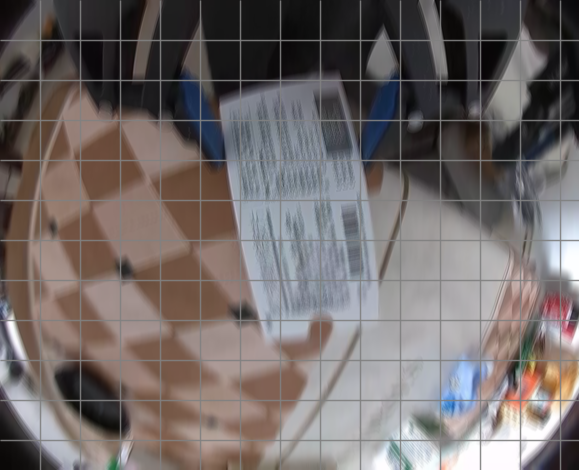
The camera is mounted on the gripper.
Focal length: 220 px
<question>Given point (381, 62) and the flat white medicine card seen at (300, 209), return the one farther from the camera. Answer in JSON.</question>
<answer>{"value": "point (381, 62)"}</answer>
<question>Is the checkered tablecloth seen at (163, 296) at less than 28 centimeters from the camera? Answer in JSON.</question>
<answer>{"value": true}</answer>
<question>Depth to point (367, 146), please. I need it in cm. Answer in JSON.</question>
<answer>{"value_cm": 9.6}</answer>
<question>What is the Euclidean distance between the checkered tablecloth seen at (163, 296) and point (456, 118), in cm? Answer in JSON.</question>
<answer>{"value_cm": 94.1}</answer>
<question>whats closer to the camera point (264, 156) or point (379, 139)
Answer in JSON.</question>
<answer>{"value": "point (379, 139)"}</answer>
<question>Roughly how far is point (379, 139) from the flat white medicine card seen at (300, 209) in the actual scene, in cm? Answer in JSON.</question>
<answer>{"value_cm": 5.1}</answer>
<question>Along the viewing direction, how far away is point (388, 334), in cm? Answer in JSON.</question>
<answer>{"value_cm": 17.9}</answer>
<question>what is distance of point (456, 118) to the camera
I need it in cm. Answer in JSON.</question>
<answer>{"value_cm": 58.3}</answer>
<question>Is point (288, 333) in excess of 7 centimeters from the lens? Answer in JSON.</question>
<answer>{"value": true}</answer>
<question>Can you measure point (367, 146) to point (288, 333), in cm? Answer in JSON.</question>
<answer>{"value_cm": 11.1}</answer>
